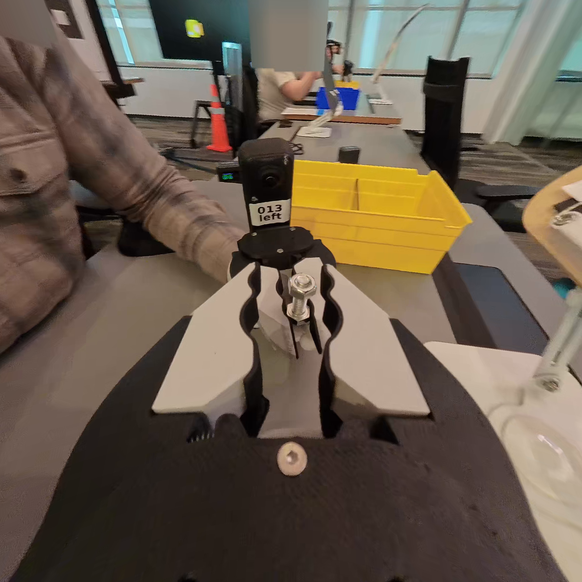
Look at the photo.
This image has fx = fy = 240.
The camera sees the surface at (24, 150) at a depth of 0.257 m.
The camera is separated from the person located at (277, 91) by 1.797 m.
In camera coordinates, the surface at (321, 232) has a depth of 0.381 m.
